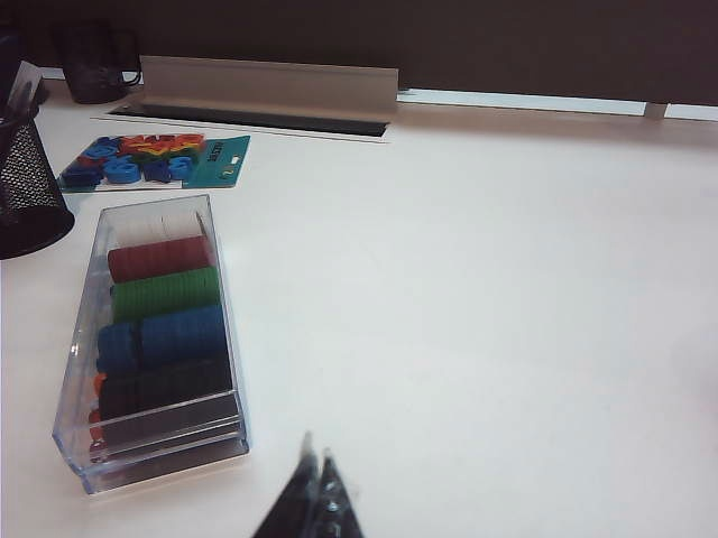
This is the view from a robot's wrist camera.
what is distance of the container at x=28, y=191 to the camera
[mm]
390 mm
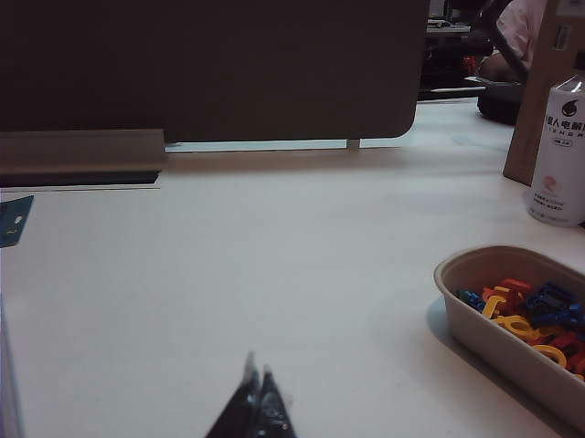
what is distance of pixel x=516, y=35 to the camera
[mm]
1416 mm
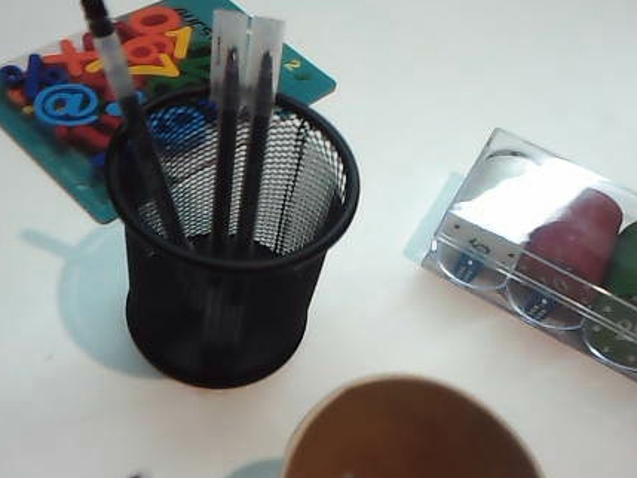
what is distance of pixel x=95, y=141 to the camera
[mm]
347 mm
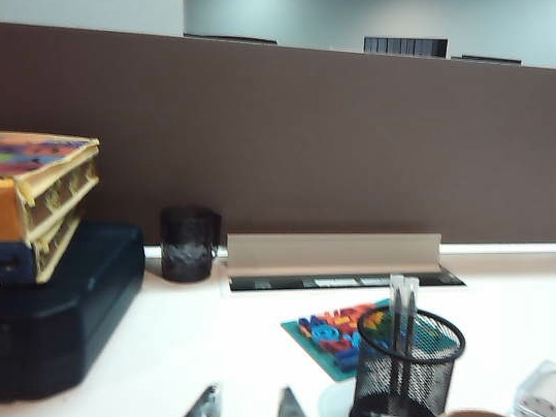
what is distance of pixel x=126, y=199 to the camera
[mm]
723 mm
